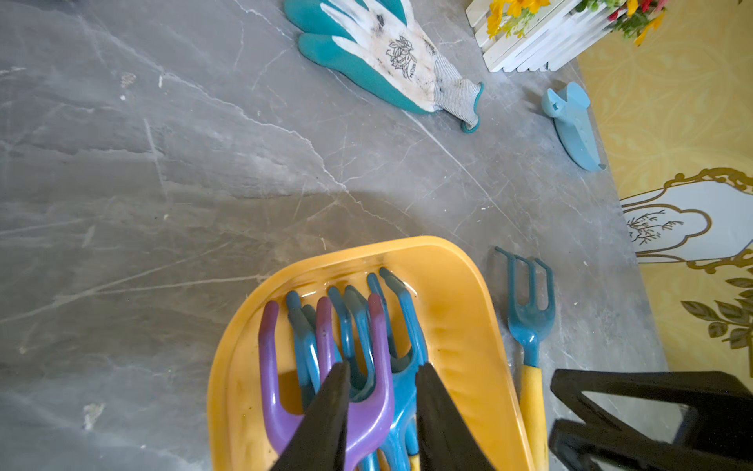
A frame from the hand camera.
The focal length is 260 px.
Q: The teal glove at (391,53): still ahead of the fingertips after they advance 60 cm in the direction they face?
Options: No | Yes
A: No
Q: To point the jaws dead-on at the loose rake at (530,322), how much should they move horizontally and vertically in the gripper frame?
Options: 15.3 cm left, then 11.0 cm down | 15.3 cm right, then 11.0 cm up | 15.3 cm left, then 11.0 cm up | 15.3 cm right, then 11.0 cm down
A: 15.3 cm right, then 11.0 cm down
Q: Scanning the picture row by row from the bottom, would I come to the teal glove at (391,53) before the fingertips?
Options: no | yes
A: no
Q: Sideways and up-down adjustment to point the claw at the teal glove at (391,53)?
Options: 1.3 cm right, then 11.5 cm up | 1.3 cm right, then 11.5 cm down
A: 1.3 cm right, then 11.5 cm up
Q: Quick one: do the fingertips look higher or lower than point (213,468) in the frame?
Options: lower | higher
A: higher
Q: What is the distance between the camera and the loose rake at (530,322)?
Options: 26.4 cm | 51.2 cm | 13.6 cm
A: 26.4 cm
